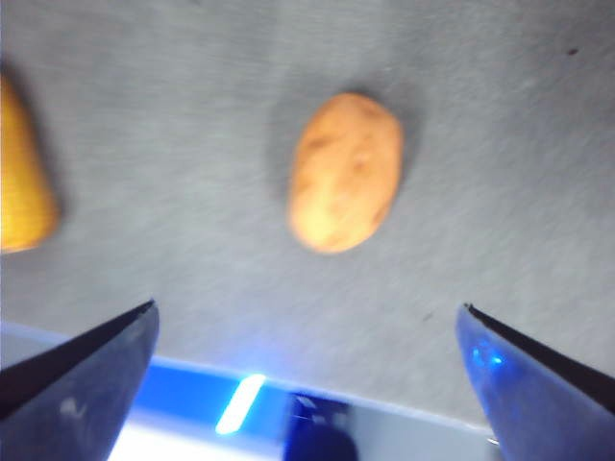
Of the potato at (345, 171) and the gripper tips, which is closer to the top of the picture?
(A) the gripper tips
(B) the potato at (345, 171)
(B)

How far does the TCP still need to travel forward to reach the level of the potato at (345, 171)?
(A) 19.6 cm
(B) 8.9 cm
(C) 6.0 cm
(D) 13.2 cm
(D)

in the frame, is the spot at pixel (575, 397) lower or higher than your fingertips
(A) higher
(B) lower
(B)

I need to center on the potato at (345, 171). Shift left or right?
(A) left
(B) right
(B)

